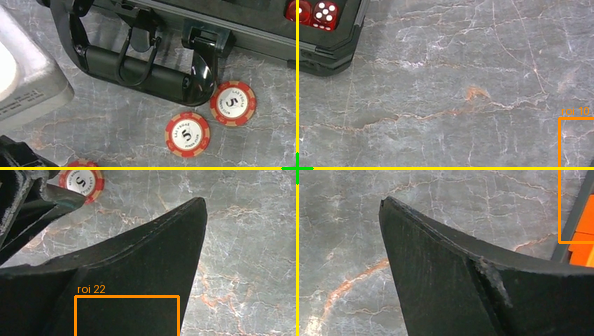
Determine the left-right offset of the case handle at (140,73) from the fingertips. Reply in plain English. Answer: 4.9 inches left or so.
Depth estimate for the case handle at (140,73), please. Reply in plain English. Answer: 9.6 inches, roughly.
